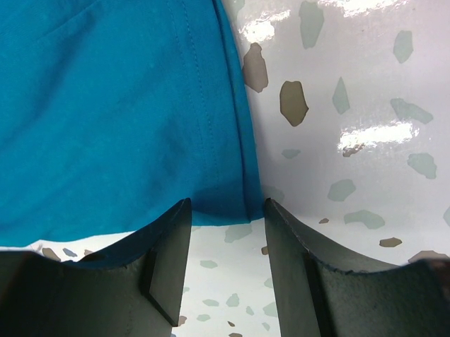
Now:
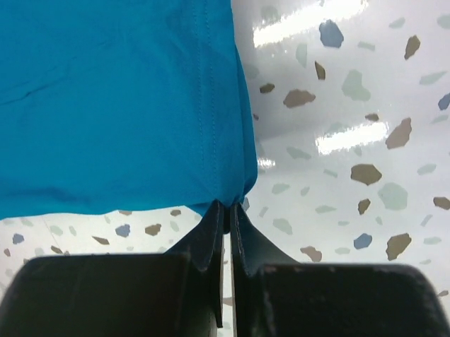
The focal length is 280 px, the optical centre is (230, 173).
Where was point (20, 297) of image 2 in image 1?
on the gripper
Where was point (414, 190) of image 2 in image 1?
out of view
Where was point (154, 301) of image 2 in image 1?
on the gripper
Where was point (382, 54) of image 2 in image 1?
out of view
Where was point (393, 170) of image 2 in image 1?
out of view
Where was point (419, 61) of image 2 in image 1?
out of view
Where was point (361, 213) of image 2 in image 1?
out of view
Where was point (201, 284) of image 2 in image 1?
on the gripper
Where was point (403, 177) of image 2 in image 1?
out of view
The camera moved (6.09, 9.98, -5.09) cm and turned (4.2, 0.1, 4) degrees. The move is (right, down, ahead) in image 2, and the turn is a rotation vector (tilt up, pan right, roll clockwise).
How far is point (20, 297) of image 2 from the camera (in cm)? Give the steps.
In image 1: it moves with the camera, so can't triangulate
Estimated depth ≈ 3.1 cm
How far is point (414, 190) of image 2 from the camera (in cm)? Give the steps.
In image 1: out of view, so can't triangulate
Estimated depth ≈ 19.8 cm
